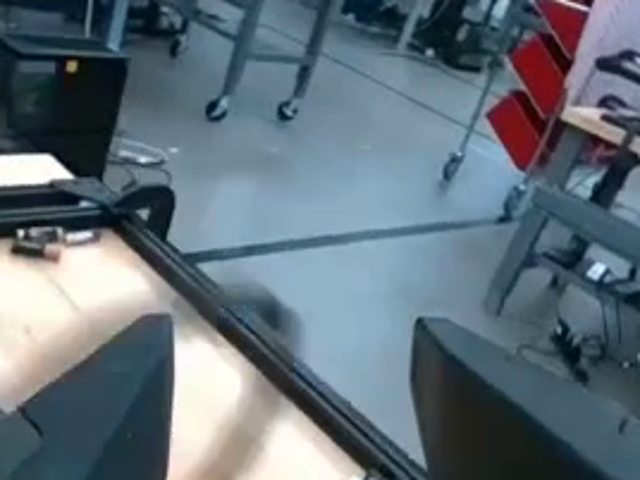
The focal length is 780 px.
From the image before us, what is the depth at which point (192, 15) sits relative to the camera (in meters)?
4.740

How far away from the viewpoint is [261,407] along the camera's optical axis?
0.662 m

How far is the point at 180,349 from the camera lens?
2.277 feet

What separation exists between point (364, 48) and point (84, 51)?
4057 millimetres

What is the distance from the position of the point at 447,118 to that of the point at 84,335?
505.0 centimetres

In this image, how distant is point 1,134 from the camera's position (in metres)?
2.535

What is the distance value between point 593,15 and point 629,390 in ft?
5.814

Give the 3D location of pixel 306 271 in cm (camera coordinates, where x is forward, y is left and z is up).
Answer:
(288.4, 6.0, -11.2)

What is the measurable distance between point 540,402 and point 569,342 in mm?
3090

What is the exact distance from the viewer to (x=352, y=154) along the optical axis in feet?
14.248

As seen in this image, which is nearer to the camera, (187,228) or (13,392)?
(13,392)

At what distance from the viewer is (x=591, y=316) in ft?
10.600

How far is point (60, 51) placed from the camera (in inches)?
98.34

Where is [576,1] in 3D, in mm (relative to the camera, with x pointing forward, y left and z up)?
(3918, -1243, 1178)

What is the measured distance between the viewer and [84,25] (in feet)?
11.106

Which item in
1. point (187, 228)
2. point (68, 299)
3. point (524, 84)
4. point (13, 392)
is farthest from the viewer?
point (524, 84)

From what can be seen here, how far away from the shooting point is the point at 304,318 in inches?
101.40

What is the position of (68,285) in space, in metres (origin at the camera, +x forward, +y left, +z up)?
(0.717, 0.242, -0.044)

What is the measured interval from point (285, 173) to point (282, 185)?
6.19 inches

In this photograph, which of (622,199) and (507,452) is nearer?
(507,452)

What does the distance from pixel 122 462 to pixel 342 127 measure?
185.67 inches

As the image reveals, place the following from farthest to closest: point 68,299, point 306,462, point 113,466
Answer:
point 68,299, point 306,462, point 113,466

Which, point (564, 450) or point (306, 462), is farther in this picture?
point (306, 462)
